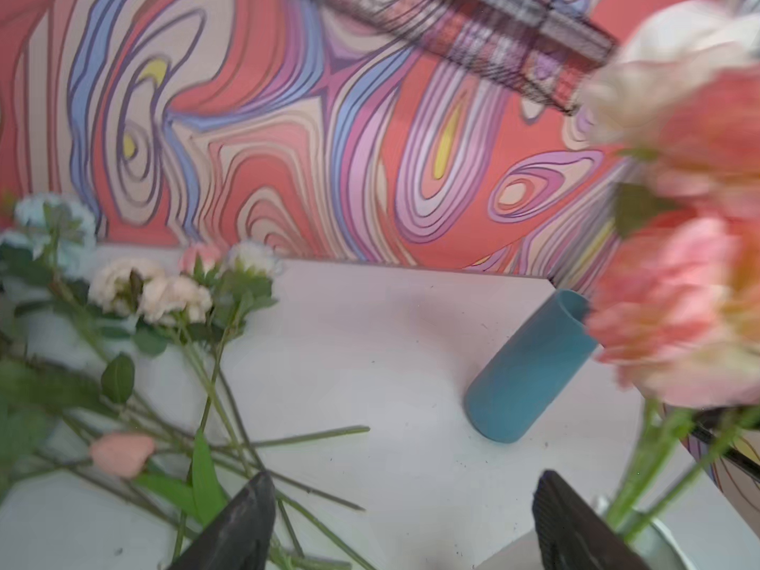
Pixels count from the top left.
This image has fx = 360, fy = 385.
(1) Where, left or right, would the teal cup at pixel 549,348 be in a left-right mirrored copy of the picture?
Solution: Left.
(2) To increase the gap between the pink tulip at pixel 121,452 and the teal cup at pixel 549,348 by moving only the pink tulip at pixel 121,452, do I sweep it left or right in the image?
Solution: Left.
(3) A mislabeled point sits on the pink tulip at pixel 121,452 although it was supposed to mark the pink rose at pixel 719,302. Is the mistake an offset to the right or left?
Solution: Left.
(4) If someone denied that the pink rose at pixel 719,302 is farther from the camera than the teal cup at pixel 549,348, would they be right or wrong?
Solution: Right.
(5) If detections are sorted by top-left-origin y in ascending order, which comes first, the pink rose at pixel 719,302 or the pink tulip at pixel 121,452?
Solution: The pink rose.
